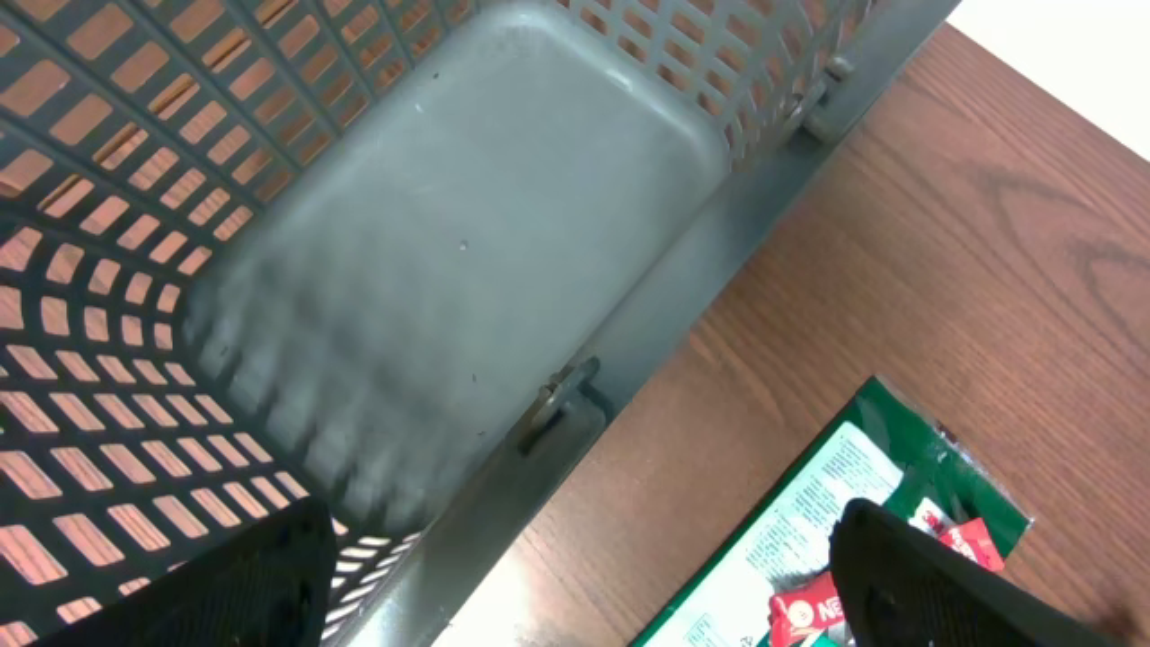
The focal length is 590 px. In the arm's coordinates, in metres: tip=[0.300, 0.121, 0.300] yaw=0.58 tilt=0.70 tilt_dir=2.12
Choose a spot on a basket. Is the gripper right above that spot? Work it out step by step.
Basket: pixel (365, 333)
Going straight down, the gripper lands at: (564, 483)
Gap right in the image ≈ -0.138 m
Gap up in the image ≈ 0.098 m
Image right, in the arm's axes = (cos(yaw), sin(yaw)) = (cos(0.58), sin(0.58)) = (0.836, 0.548)
Image up, in the arm's axes = (-sin(yaw), cos(yaw)) = (-0.548, 0.836)
Move = gap right × image right + gap up × image up = -0.138 × (0.836, 0.548) + 0.098 × (-0.548, 0.836) = (-0.169, 0.006) m
New position = tip + move = (0.300, 0.121) + (-0.169, 0.006) = (0.131, 0.127) m
Length of the move = √((-0.169)² + 0.006²) = 0.169 m
Lined up (within 0.02 m)? 0.169 ≥ 0.02, so no
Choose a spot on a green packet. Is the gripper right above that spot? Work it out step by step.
Green packet: pixel (884, 457)
Going straight down, the gripper lands at: (564, 483)
Gap right in the image ≈ 0.220 m
Gap up in the image ≈ 0.020 m
Image right, in the arm's axes = (cos(yaw), sin(yaw)) = (cos(0.58), sin(0.58)) = (0.836, 0.548)
Image up, in the arm's axes = (-sin(yaw), cos(yaw)) = (-0.548, 0.836)
Move = gap right × image right + gap up × image up = 0.220 × (0.836, 0.548) + 0.020 × (-0.548, 0.836) = (0.173, 0.137) m
New position = tip + move = (0.300, 0.121) + (0.173, 0.137) = (0.473, 0.258) m
Length of the move = √(0.173² + 0.137²) = 0.221 m
Lined up (within 0.02 m)? 0.221 ≥ 0.02, so no
